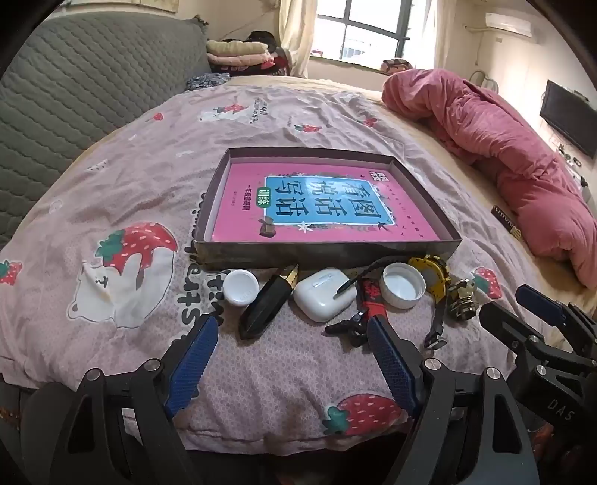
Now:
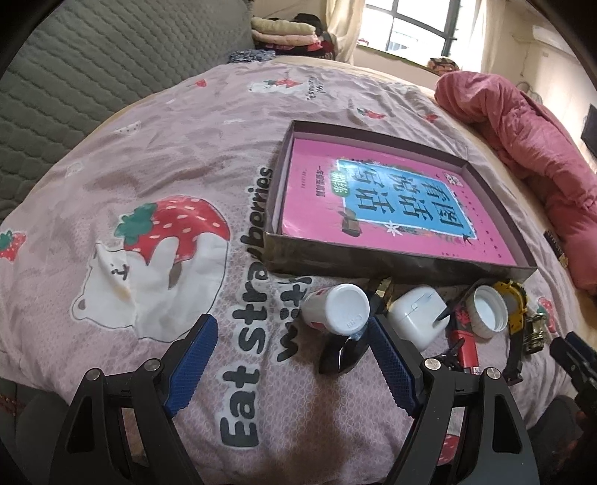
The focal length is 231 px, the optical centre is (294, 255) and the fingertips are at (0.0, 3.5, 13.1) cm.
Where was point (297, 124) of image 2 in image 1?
[232, 151]
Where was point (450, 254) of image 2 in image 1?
[360, 240]
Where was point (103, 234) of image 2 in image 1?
[87, 255]
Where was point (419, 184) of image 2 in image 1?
[339, 186]
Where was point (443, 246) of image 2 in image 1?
[354, 234]
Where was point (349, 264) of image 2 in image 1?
[265, 258]
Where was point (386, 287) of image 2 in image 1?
[289, 271]
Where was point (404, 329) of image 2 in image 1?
[307, 304]
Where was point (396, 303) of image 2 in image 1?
[299, 283]
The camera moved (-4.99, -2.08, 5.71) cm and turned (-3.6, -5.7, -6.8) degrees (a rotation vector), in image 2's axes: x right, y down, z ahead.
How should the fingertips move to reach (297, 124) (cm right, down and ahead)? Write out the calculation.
In image 1: (232, 151)
Lens distortion: too large to triangulate
Depth ≈ 28.7 cm
Right of the camera ≈ 0.4 cm
Down from the camera ≈ -18.4 cm
Offset = (right, down, depth) - fingertips = (0.4, -18.4, 28.7) - (0.0, 3.5, 13.1) = (0.4, -21.9, 15.6) cm
Would closing now pinch that exact spot? no
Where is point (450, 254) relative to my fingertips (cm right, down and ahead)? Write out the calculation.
In image 1: (360, 240)
Lens distortion: too large to triangulate
Depth ≈ 19.0 cm
Right of the camera ≈ 15.4 cm
Down from the camera ≈ -0.1 cm
Offset = (right, down, depth) - fingertips = (15.4, -0.1, 19.0) - (0.0, 3.5, 13.1) = (15.4, -3.6, 5.9) cm
Would closing now pinch that exact spot? no
